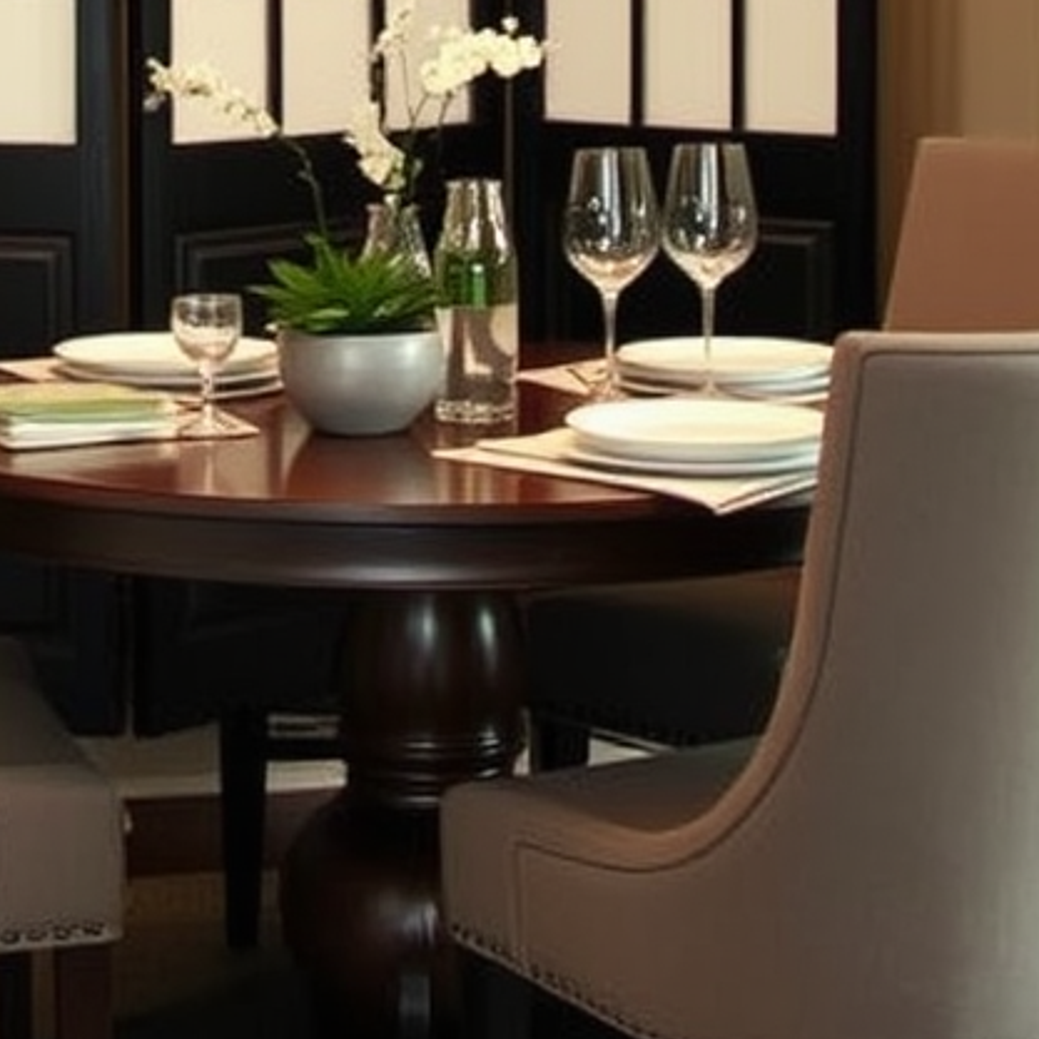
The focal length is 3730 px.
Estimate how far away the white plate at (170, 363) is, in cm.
390.2
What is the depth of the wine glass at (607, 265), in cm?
363.2
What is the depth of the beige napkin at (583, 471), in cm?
332.6
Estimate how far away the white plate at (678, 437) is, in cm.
338.9
